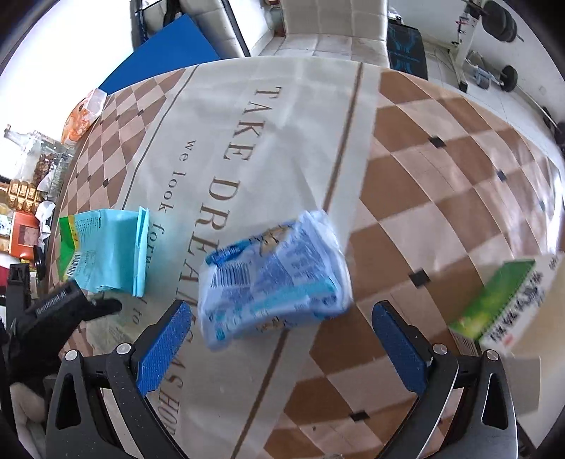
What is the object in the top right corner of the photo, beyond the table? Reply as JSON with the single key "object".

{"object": "barbell"}

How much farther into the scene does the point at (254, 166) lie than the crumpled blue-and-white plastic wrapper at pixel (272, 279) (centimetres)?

4.8 cm

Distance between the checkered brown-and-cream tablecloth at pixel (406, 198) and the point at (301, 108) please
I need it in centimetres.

12.2 cm

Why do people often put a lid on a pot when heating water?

A lid keeps heat in, so the water boils sooner.

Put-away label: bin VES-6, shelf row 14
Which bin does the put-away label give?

VES-6

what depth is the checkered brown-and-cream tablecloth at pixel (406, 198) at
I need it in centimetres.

14.2 cm

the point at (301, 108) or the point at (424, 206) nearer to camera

the point at (424, 206)

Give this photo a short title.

Gripper Above a Crumpled Wrapper

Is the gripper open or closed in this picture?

It is open.

